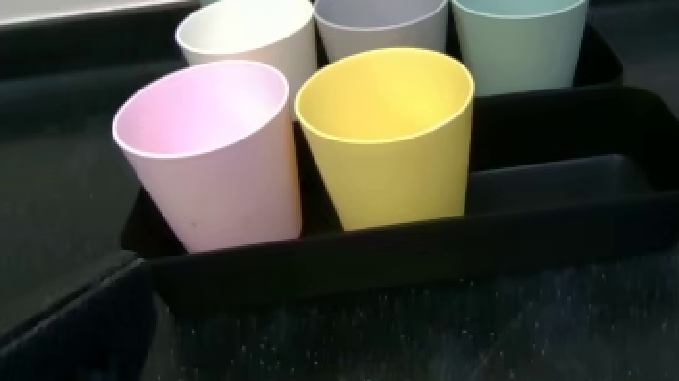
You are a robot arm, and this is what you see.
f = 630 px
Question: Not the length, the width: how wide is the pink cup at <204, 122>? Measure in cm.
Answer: About 6.4 cm

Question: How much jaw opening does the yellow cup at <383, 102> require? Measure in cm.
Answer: About 6.4 cm

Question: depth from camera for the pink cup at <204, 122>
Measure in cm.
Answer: About 29.8 cm

